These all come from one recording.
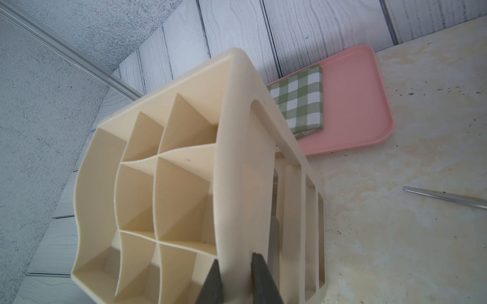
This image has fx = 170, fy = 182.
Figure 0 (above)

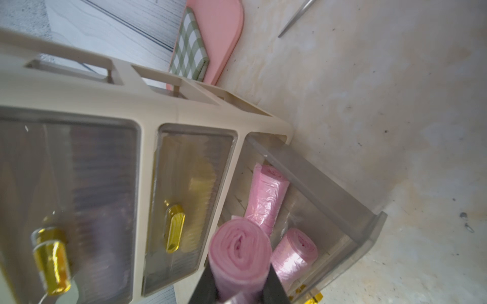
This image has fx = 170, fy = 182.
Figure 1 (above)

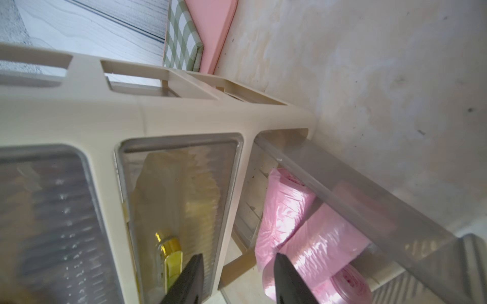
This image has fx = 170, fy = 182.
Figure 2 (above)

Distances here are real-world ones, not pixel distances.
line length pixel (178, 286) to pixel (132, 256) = 4.3 cm.
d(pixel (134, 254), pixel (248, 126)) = 9.3 cm.
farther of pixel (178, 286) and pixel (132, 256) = Pixel (132, 256).
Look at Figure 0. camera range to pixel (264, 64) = 42.4 cm.
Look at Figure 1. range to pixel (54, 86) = 7.9 cm.
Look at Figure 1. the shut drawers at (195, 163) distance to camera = 13.4 cm.
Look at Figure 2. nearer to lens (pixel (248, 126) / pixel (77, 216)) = Pixel (77, 216).
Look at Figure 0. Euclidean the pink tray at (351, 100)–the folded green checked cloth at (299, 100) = 9.6 cm.
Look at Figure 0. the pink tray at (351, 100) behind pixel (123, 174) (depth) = 17.7 cm.
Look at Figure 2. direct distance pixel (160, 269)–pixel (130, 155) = 8.1 cm.
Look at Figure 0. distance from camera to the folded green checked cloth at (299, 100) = 37.8 cm.
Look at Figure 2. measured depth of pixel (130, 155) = 7.2 cm.
